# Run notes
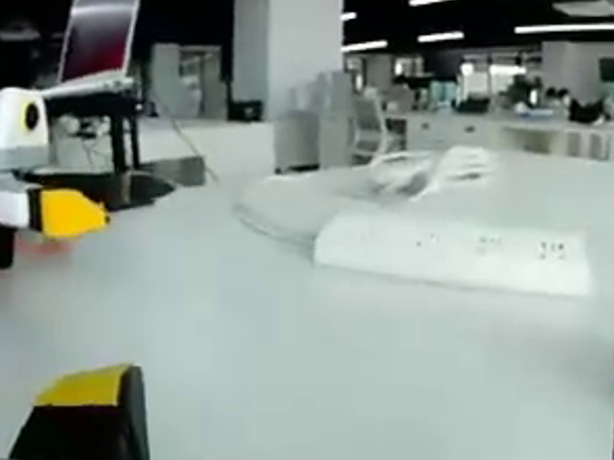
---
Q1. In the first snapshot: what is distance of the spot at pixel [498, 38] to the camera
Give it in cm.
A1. 469

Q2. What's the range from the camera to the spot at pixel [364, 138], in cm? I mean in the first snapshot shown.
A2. 356

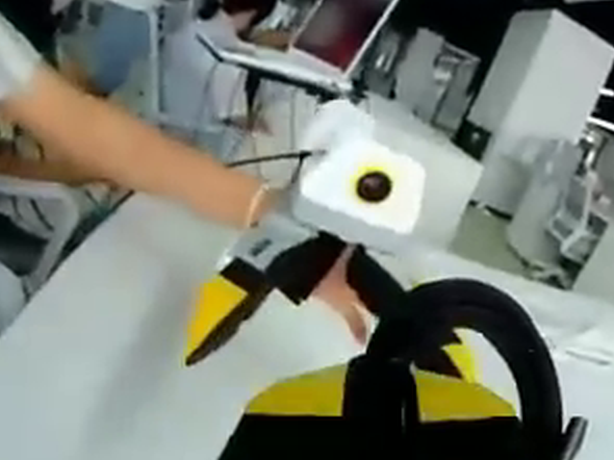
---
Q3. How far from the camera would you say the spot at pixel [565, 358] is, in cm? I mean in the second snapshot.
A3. 50

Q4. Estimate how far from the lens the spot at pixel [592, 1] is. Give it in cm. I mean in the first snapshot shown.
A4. 398

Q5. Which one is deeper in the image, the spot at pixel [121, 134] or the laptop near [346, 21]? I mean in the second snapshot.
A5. laptop near [346, 21]

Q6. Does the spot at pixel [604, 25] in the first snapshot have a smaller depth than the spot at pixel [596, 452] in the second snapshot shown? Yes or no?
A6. no

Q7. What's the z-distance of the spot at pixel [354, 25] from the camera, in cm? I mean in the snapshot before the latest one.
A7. 527

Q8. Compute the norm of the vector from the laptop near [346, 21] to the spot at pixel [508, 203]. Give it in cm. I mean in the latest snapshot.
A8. 405

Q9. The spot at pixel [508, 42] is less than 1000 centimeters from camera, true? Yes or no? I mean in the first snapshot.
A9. yes

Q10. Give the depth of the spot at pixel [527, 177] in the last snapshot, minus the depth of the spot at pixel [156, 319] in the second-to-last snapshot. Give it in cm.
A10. 396

